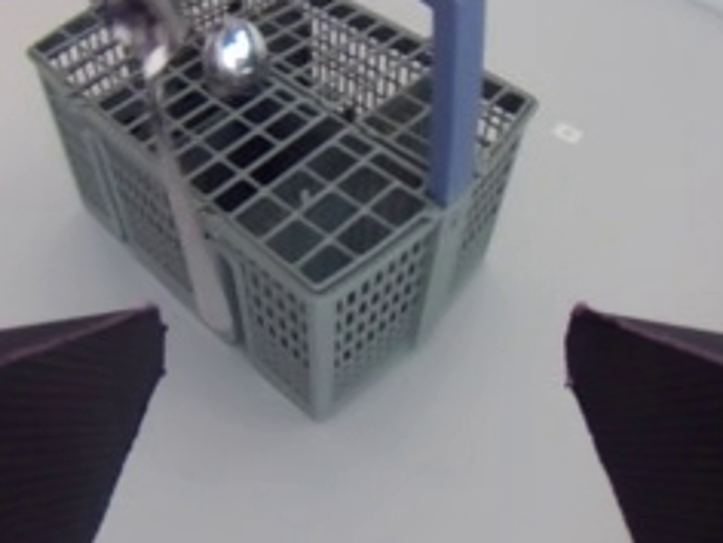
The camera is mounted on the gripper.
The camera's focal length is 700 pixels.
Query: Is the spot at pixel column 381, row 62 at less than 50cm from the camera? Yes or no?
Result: yes
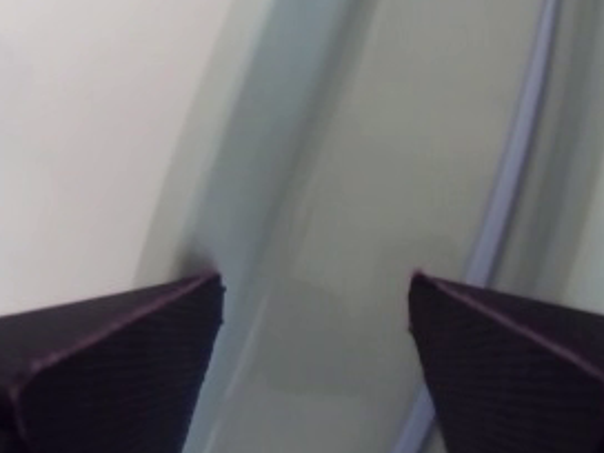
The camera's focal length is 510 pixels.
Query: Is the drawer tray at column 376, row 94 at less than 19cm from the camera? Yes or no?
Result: yes
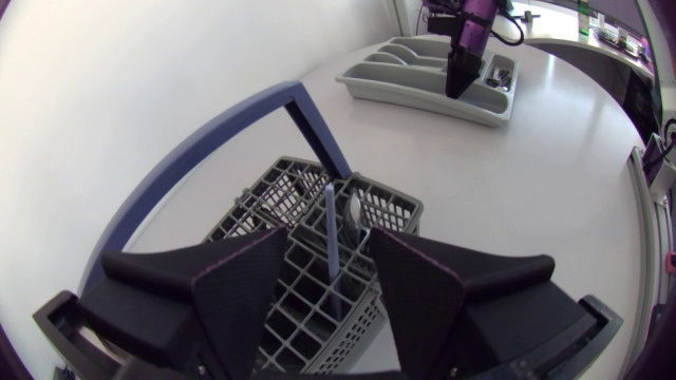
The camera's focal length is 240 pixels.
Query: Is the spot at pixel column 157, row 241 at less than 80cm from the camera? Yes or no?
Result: yes
